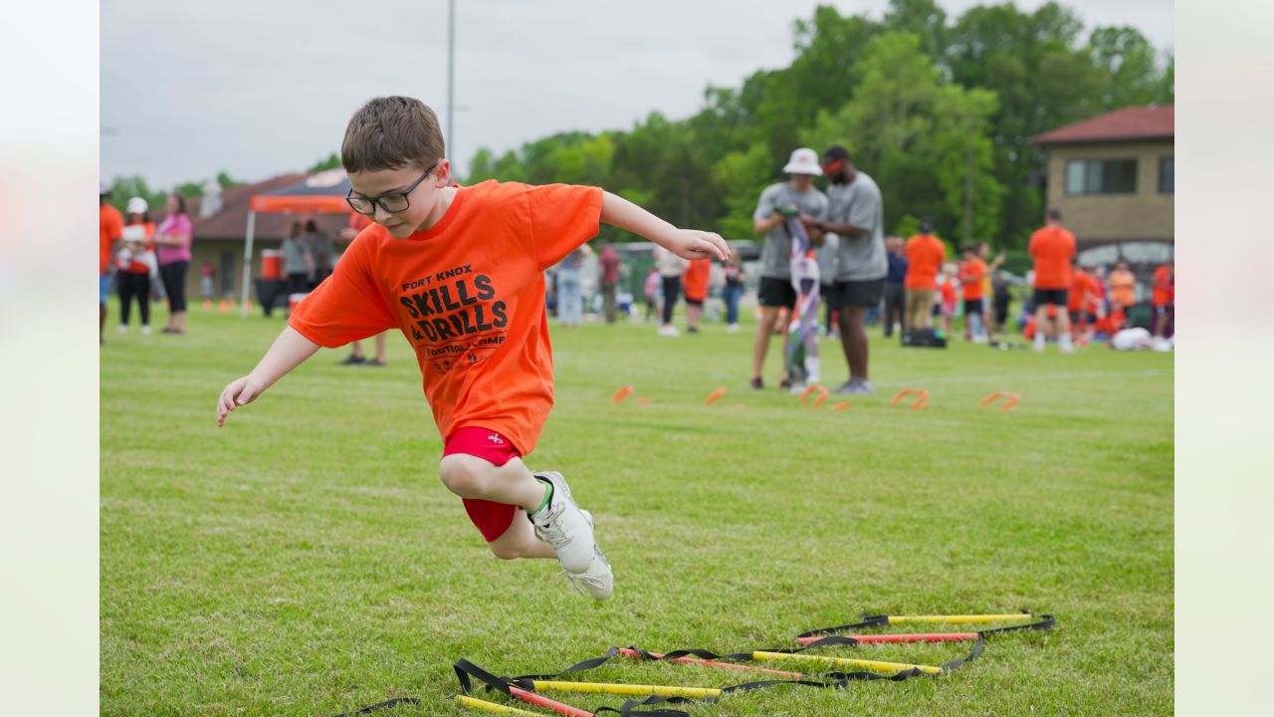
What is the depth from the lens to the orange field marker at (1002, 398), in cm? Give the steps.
Edge pixels: (982, 398), (1018, 403)
True size across the view ≈ 31.3 cm
Apparent size = √((1018 - 982)² + (403 - 398)²) = 36 px
Focal length ≈ 1260 px
Depth = focal length · true size / apparent size = 1260 · 31.3 / 36 = 1095.5 cm
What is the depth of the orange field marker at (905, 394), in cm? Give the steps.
Edge pixels: (892, 398), (927, 402)
True size across the view ≈ 30.5 cm
Apparent size = √((927 - 892)² + (402 - 398)²) = 35 px
Depth = focal length · true size / apparent size = 1260 · 30.5 / 35 = 1098.0 cm
